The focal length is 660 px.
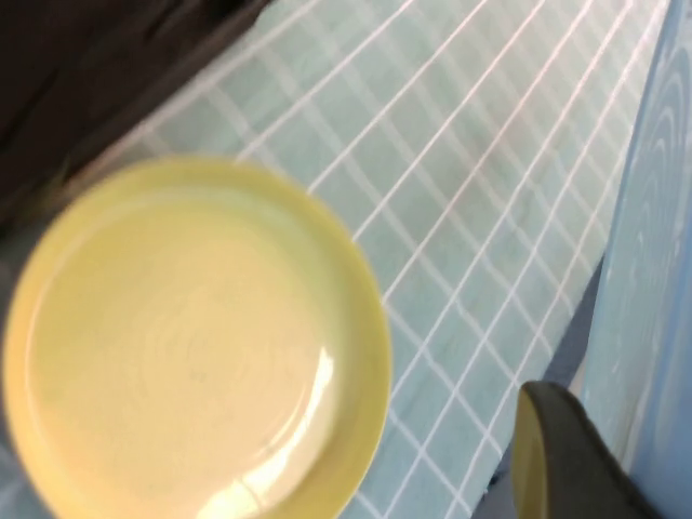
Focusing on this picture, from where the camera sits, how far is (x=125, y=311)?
0.950 feet

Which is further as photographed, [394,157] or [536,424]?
[394,157]

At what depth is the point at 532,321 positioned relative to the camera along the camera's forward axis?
1.656 ft

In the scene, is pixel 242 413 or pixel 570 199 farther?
pixel 570 199

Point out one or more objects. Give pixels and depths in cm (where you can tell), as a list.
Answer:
- blue plate (657, 270)
- yellow plate (184, 346): 30.5 cm

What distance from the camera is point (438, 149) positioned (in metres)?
0.475

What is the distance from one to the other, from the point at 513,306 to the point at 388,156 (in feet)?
0.497

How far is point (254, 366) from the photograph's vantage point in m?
0.327

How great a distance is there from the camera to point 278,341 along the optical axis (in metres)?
0.340

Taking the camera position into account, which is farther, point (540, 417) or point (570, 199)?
point (570, 199)

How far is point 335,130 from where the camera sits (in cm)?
41.2

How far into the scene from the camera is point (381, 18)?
0.468 meters

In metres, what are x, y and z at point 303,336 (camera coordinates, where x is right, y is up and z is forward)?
(-0.024, -0.038, 0.349)

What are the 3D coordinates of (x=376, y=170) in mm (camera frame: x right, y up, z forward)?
(19, 63, 429)

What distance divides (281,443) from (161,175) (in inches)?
5.63

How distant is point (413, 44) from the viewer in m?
0.484

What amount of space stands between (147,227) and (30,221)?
0.157ft

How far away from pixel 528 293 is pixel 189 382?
11.67 inches
